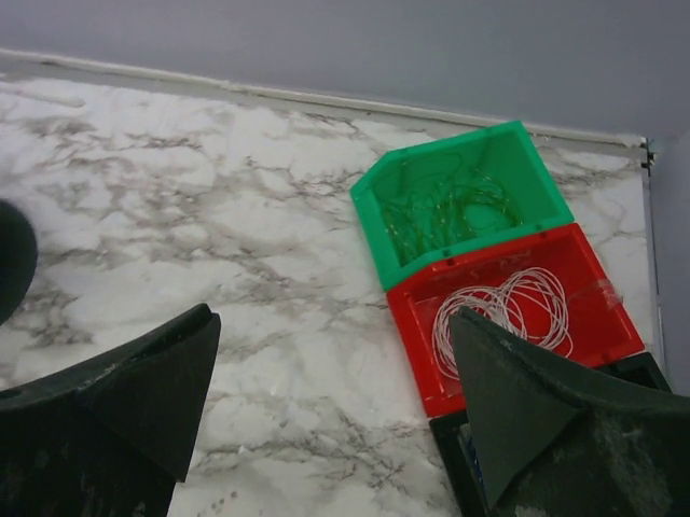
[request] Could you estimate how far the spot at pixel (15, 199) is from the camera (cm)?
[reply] 49.6 cm.
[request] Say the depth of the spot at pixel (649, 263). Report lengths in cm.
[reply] 44.8 cm.
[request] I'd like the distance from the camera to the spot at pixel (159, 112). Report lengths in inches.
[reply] 21.3 in.
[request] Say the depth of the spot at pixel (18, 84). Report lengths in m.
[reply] 0.565 m.
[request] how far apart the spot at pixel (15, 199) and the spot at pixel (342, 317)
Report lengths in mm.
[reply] 416 mm.
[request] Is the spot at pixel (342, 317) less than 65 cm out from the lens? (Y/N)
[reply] Y.
